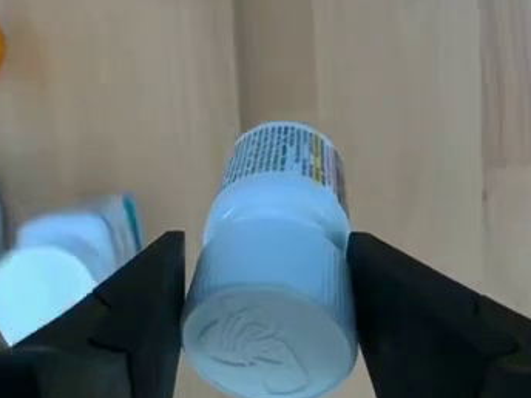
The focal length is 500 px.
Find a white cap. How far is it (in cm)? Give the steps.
Location: (269, 335)
Endpoints: (184, 311), (352, 311)
Span in pixels = 352 - 184 = 168 px
Physical span ≈ 2.9 cm
Distance from the camera = focal length * physical span / span in pixels = 500 * 2.9 / 168 = 8.6 cm
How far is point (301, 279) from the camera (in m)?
0.09
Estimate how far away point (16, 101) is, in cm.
24.9
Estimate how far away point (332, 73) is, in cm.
28.8
